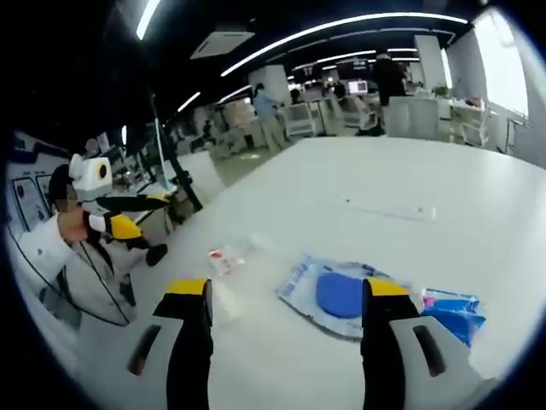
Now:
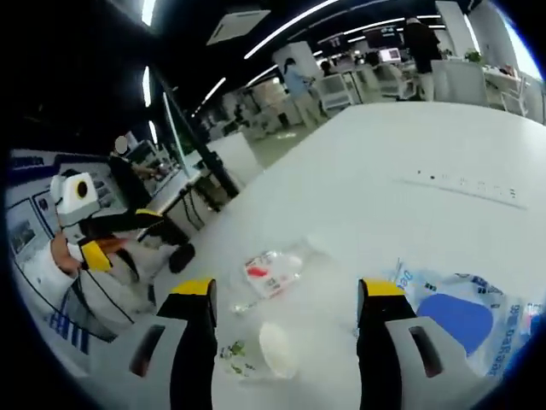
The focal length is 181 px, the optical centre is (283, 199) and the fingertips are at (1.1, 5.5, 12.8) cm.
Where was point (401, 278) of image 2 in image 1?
[306, 261]
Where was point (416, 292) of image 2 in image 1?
[317, 271]
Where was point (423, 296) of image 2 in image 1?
[320, 274]
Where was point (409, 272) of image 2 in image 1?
[311, 258]
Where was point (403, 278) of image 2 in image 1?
[308, 261]
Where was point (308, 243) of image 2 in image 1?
[252, 242]
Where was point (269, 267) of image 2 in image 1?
[223, 252]
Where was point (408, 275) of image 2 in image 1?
[310, 260]
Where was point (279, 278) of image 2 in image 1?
[230, 260]
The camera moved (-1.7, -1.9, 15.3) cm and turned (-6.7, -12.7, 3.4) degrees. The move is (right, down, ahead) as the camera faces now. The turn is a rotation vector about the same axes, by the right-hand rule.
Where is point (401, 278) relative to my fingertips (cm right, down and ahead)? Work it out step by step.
In image 1: (306, 261)
Lens distortion: too large to triangulate
Depth by eye ≈ 16.4 cm
Right of the camera ≈ 13.9 cm
Down from the camera ≈ 9.2 cm
From the fingertips = (right, down, depth) - fingertips = (13.9, 9.2, 16.4) - (1.1, 5.5, 12.8) = (12.8, 3.7, 3.6) cm
Between the fingers? no
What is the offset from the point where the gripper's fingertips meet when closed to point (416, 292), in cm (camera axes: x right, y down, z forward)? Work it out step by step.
In image 1: (317, 271)
Lens distortion: too large to triangulate
Depth by eye ≈ 14.4 cm
Right of the camera ≈ 15.3 cm
Down from the camera ≈ 10.7 cm
From the fingertips = (right, down, depth) - fingertips = (15.3, 10.7, 14.4) - (1.1, 5.5, 12.8) = (14.2, 5.2, 1.6) cm
Between the fingers? no
